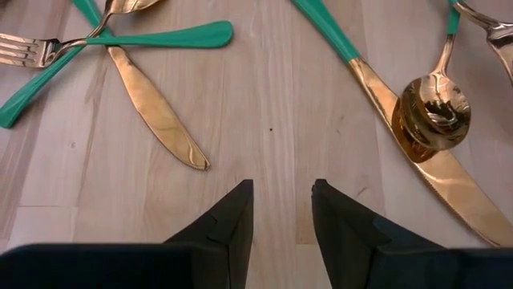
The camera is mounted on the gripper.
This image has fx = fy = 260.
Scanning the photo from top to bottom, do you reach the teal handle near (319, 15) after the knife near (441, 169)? No.
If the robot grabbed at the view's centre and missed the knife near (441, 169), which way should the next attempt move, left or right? Right.
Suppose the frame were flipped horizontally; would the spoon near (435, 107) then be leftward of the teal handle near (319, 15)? Yes.
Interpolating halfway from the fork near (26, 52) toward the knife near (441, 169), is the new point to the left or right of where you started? Right.
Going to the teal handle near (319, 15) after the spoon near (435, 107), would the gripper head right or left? Left.
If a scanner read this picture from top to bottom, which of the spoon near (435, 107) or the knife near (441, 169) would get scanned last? The knife.
